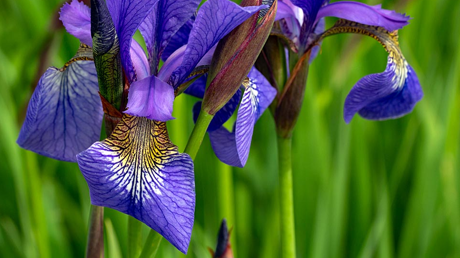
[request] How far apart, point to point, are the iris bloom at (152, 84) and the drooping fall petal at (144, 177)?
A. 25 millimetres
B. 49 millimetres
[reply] A. 25 millimetres
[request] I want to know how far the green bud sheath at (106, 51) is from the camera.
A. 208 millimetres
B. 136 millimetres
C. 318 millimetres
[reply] A. 208 millimetres
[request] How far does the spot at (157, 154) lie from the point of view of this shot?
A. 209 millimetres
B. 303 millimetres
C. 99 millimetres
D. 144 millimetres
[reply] A. 209 millimetres
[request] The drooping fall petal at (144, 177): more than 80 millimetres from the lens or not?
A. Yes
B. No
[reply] A. Yes
